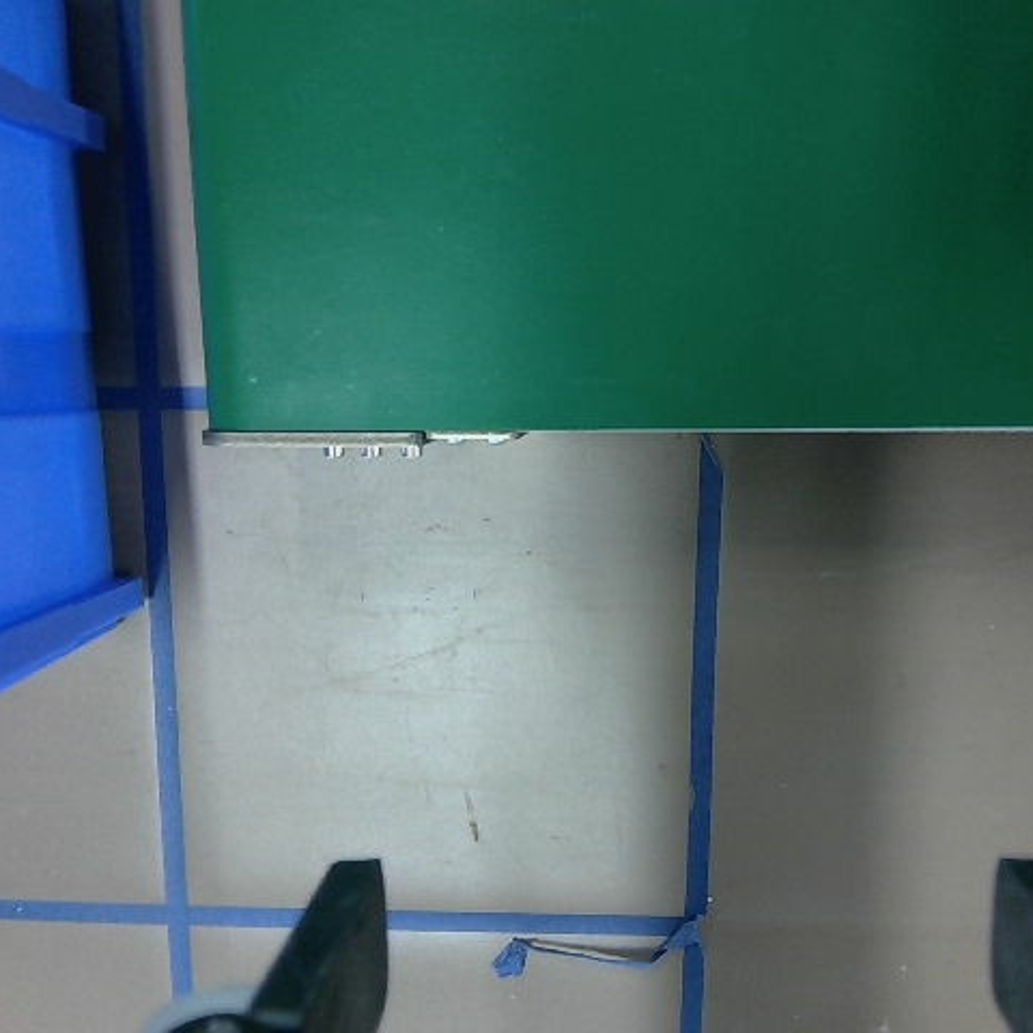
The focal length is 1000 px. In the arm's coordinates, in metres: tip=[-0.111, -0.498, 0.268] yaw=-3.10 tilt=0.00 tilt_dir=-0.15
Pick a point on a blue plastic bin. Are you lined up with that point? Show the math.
Blue plastic bin: pixel (24, 586)
Going straight down, the gripper lands at: (657, 581)
Error right in the image: about -0.233 m
Error up in the image: about 0.016 m
Image right, in the arm's axes = (cos(yaw), sin(yaw)) = (cos(-3.10), sin(-3.10)) = (-0.999, -0.042)
Image up, in the arm's axes = (-sin(yaw), cos(yaw)) = (0.042, -0.999)
Move = error right * image right + error up * image up = -0.233 * (-0.999, -0.042) + 0.016 * (0.042, -0.999) = (0.233, -0.006) m
Target = tip + move = (-0.111, -0.498) + (0.233, -0.006) = (0.122, -0.504) m
Distance to move = sqrt(0.233^2 + (-0.006)^2) = 0.233 m
Lined up (within 0.02 m)? 0.233 >= 0.02, so no
